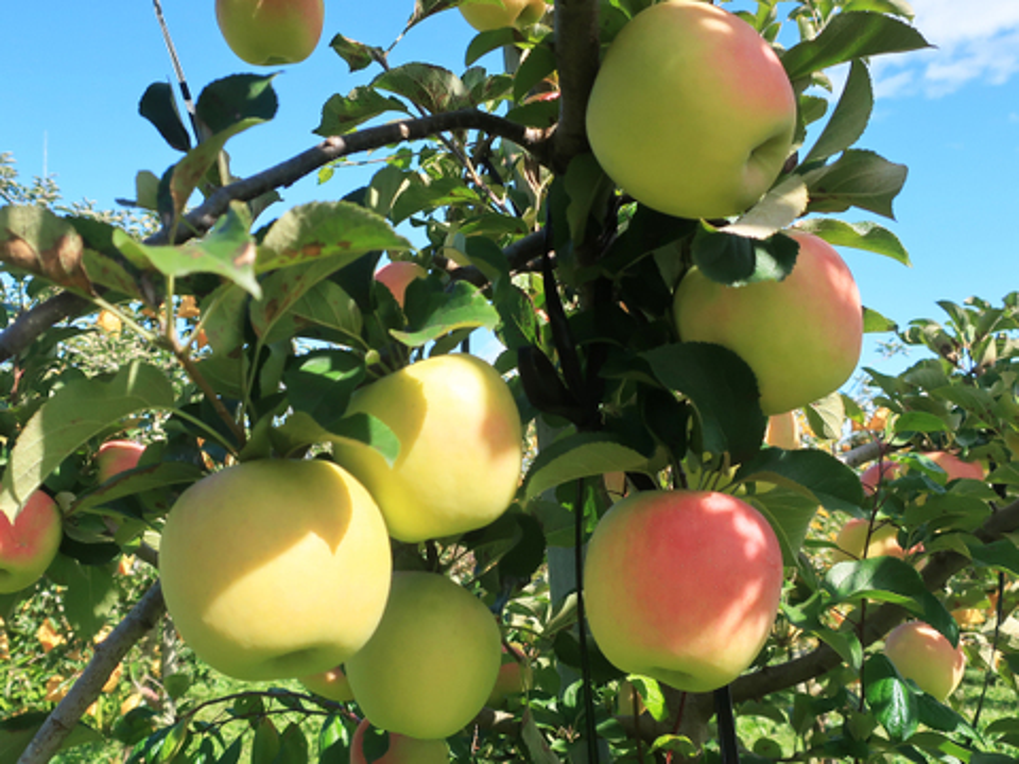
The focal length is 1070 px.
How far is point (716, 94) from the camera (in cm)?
40.8
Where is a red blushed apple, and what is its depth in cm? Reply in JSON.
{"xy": [682, 586], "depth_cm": 43.5}
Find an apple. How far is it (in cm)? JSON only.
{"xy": [274, 567], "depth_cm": 37.7}
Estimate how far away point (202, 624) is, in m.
0.380
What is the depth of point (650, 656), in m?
0.439
